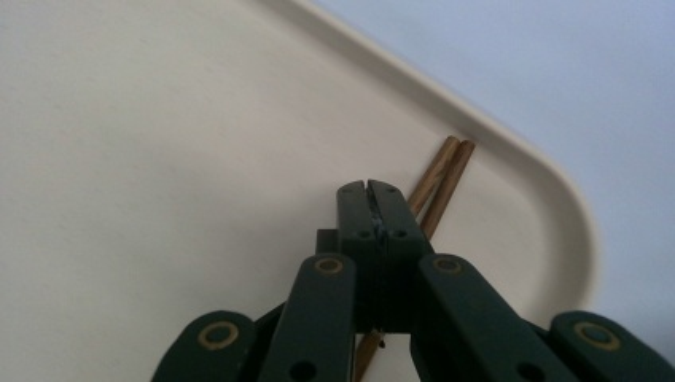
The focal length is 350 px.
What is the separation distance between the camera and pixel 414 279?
0.244 feet

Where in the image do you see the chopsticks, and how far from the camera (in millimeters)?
[441,179], 116 millimeters

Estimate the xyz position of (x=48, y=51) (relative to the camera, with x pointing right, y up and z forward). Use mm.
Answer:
(-104, 50, 125)

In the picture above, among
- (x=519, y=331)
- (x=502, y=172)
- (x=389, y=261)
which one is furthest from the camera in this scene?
(x=502, y=172)

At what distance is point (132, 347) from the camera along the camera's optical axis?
0.116m

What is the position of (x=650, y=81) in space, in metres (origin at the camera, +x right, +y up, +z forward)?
(0.111, 0.038, 0.122)

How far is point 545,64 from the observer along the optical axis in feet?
0.402

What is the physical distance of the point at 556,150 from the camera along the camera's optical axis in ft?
0.393

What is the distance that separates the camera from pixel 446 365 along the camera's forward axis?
64 mm

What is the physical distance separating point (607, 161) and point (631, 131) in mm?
14

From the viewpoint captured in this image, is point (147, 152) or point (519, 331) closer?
point (519, 331)

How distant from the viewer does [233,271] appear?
0.117 m

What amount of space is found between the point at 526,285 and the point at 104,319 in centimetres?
14.2

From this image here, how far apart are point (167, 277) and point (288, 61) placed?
0.280 ft

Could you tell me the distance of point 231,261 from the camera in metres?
0.117

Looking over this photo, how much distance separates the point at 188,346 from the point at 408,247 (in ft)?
0.152

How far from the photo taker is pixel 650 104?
4.76 inches

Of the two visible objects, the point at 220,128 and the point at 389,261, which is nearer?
the point at 389,261
